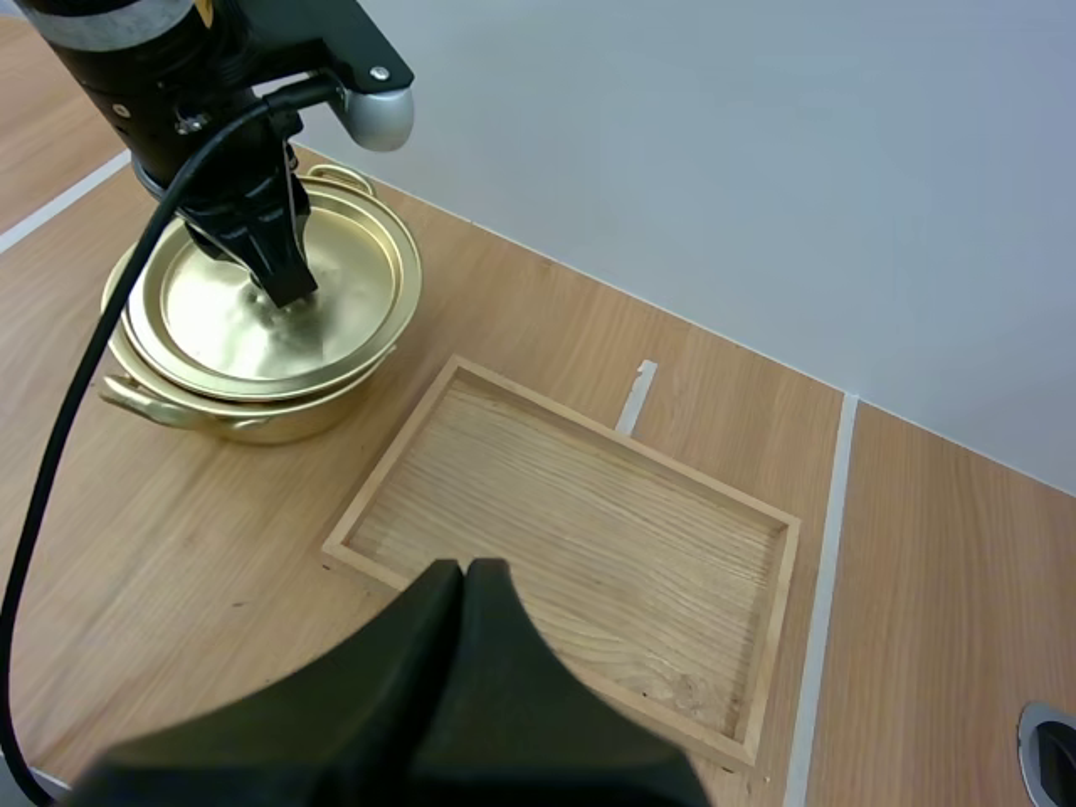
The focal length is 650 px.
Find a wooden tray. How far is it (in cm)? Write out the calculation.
Pixel: (651, 572)
Edge pixels: (390, 446), (776, 652)
Apparent span = √((776 − 390)² + (652 − 446)²) = 438 px
Physical span ≈ 26.0 cm
Depth = focal length × physical span / apparent span = 650 × 26.0 / 438 = 38.6 cm
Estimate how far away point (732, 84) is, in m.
0.379
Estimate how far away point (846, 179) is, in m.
0.396
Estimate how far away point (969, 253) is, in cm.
40.3
